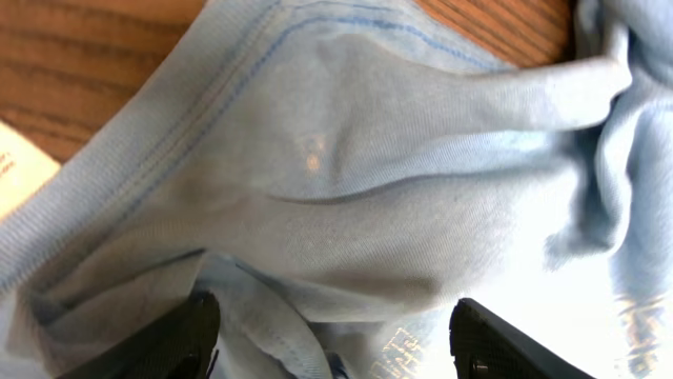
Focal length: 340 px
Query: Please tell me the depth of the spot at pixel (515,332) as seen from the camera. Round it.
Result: 7 centimetres
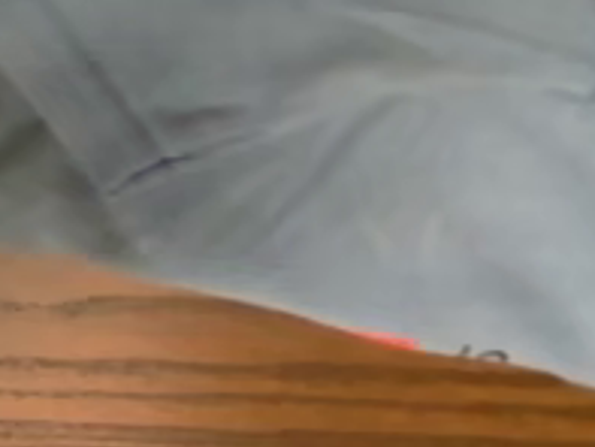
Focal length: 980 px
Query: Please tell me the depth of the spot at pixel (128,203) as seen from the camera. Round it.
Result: 21 centimetres
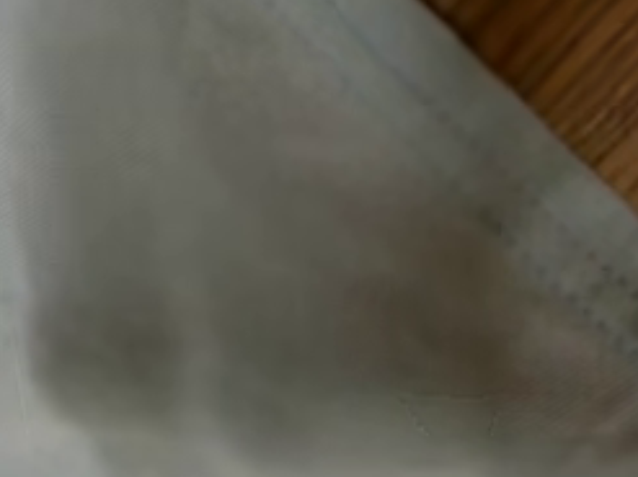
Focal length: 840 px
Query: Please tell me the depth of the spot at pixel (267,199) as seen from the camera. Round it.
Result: 14 centimetres
